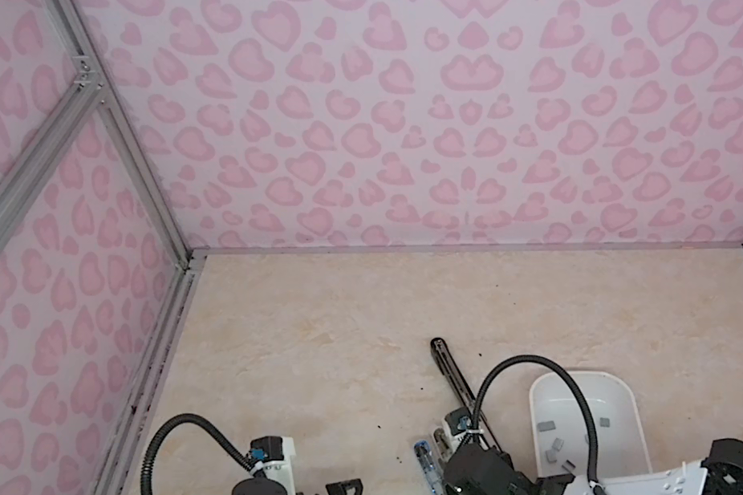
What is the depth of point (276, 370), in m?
1.055
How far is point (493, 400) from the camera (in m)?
1.016
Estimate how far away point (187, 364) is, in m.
1.063
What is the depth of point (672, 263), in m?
1.210
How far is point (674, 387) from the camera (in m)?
1.031
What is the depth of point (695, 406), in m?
1.001
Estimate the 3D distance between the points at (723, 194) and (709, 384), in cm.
39.1
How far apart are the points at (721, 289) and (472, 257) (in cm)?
49.4
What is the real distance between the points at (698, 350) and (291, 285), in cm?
77.8
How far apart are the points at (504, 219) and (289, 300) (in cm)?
45.6
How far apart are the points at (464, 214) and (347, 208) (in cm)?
23.4
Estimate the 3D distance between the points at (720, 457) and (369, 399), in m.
0.620
